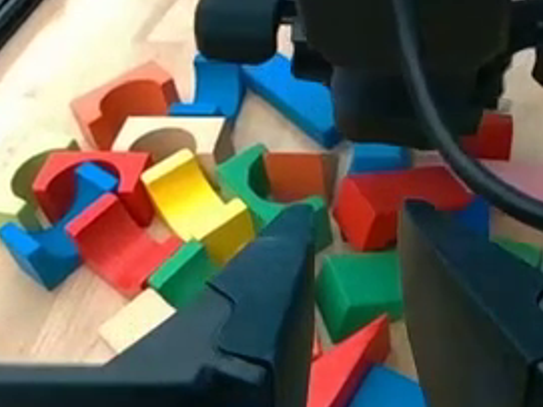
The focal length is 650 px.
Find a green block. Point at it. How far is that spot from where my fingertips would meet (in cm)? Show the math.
Where the fingertips would meet: at (356, 242), depth ≈ 11.0 cm
Green block: at (185, 271), depth ≈ 29.8 cm
Ahead = object depth - fingertip depth = 29.8 - 11.0 = 18.8 cm
Right of the fingertips ≈ -6.1 cm
Down from the fingertips ≈ 4.6 cm
Distance = √(ahead² + right² + down²) = √(18.8² + (-6.1)² + 4.6²) = 20.3 cm
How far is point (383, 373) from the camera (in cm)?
25.7
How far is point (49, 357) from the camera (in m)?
0.303
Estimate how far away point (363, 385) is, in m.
0.255
